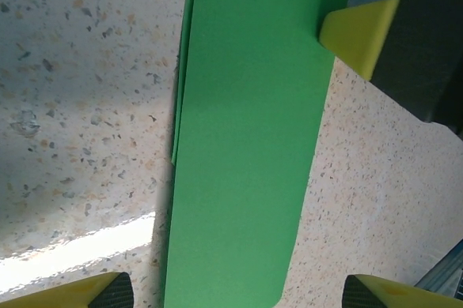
Input: How far forward along the approach axis does the green sheet seen at 258,73 sit relative to the gripper's fingertips? Reply in plain English.
Output: 8.8cm in the pointing direction.
Input: My fingers vs the green sheet seen at 258,73: how far apart, left to right? Reply in plain English.
Output: 1.0cm to the right, approximately.
